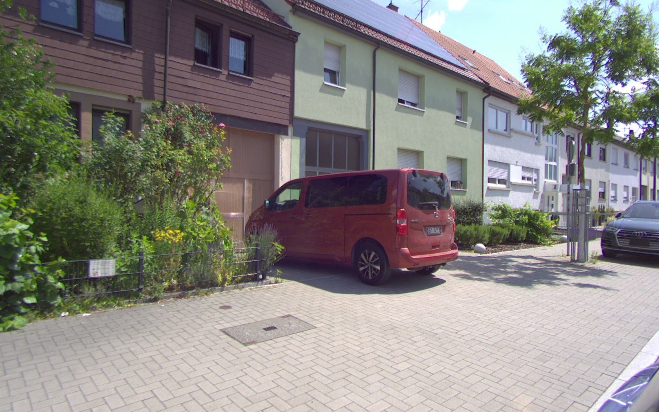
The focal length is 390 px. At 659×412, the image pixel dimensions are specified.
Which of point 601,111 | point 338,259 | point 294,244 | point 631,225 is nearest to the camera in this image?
point 338,259

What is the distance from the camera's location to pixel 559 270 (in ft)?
28.0

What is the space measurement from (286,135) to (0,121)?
7179 millimetres

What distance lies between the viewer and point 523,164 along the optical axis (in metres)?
22.4

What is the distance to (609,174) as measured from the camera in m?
32.8

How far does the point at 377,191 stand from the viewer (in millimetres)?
6737

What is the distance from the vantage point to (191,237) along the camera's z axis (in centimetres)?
614

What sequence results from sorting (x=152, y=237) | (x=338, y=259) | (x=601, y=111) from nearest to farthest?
(x=152, y=237), (x=338, y=259), (x=601, y=111)

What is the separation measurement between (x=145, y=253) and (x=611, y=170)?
3794 centimetres

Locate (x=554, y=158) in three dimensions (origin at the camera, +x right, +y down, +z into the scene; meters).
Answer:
(14.07, -2.85, 25.62)

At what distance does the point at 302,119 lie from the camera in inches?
467

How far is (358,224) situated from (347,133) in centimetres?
706

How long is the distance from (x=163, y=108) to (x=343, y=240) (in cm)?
527

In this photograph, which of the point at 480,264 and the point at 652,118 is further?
the point at 652,118

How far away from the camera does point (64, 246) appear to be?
4649mm

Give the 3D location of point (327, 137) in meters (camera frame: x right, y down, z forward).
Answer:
(-0.07, -2.12, 12.73)

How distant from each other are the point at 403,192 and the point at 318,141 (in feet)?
21.8

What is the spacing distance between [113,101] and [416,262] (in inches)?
278

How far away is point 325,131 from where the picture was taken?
1282 cm

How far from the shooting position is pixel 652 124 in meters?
9.56

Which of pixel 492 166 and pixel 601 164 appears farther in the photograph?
pixel 601 164

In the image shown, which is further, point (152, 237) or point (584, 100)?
point (584, 100)

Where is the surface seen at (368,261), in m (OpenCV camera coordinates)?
(0.64, 0.89, 6.60)
